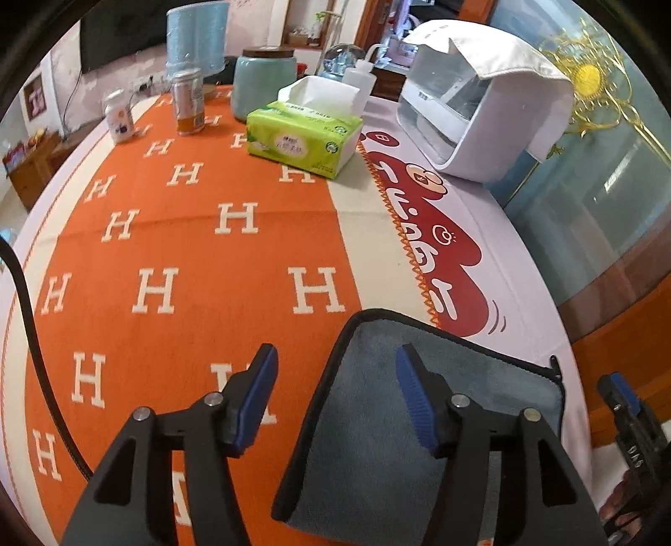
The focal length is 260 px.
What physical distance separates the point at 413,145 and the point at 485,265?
289 millimetres

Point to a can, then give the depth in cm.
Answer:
(189, 103), 28.4 cm

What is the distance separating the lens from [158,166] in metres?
0.28

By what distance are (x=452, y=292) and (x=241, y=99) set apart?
432 mm

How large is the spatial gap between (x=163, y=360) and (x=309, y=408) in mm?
120

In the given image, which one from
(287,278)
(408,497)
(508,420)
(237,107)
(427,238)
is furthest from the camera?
(237,107)

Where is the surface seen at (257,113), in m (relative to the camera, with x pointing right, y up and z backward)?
(-0.097, 0.217, -0.264)

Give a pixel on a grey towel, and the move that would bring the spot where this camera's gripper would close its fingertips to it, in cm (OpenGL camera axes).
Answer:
(369, 403), offset (2.6, -5.1, -4.1)

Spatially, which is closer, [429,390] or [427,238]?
[429,390]

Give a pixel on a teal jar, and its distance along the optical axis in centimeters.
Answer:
[262, 82], 30.1 centimeters

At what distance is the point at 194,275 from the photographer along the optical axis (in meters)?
0.21

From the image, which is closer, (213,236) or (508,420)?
(508,420)

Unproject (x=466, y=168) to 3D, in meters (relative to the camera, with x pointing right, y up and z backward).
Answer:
(0.227, 0.199, -0.368)

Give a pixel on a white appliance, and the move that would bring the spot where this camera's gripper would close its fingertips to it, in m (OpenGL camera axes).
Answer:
(474, 109), offset (0.205, 0.289, -0.139)

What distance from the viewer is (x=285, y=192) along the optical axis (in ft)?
0.94

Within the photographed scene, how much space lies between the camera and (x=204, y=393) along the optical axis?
0.531ft

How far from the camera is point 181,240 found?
0.22 meters

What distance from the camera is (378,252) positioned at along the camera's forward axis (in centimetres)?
26.5

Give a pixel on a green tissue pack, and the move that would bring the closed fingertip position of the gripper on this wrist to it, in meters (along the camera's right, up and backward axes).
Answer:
(304, 139), offset (-0.034, 0.208, -0.142)

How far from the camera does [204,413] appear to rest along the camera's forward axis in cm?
6.8

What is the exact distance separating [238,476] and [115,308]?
0.586ft

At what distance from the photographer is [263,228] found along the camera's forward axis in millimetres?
251
